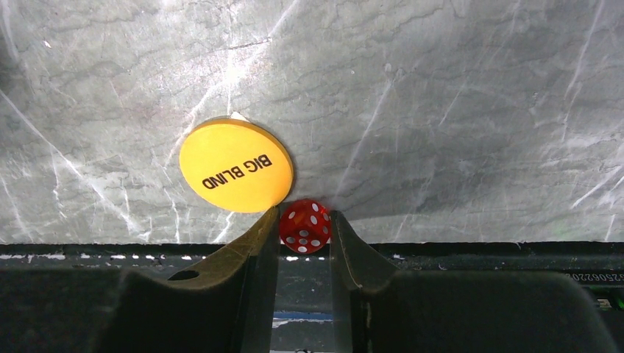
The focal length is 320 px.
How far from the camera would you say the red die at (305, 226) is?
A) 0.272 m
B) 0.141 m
B
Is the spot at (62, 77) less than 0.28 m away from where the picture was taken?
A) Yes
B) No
A
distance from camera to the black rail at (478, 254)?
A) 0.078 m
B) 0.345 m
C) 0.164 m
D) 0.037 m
C
